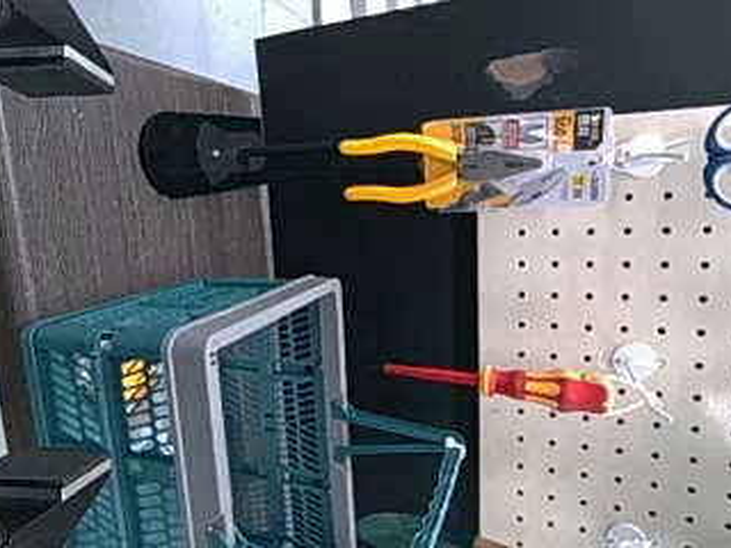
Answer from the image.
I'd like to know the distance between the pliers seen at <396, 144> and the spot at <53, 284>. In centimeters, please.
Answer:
28.0
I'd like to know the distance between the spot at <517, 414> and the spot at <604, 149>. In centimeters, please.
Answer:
26.4
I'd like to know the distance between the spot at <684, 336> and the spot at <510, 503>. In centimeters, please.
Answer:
23.3
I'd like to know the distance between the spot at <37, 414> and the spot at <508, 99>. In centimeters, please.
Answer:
48.7
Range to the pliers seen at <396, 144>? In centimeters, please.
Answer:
39.6
